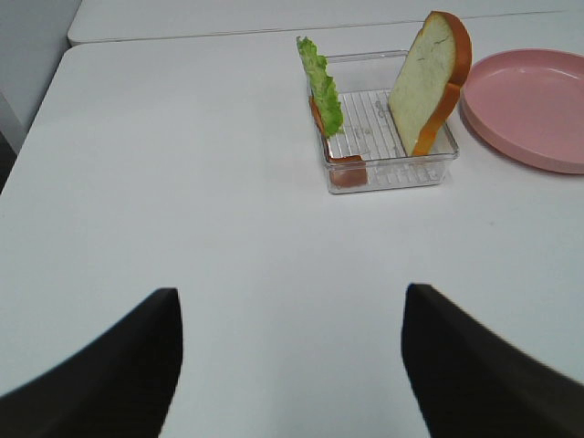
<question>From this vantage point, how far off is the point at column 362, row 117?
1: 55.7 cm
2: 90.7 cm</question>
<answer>1</answer>
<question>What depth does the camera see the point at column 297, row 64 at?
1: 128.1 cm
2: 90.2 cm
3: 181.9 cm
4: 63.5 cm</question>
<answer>4</answer>
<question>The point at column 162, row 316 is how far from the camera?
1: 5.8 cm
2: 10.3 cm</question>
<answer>2</answer>
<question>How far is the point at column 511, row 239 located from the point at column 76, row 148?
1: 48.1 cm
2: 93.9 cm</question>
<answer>1</answer>
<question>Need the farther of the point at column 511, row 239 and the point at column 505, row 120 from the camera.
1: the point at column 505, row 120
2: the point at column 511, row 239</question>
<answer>1</answer>
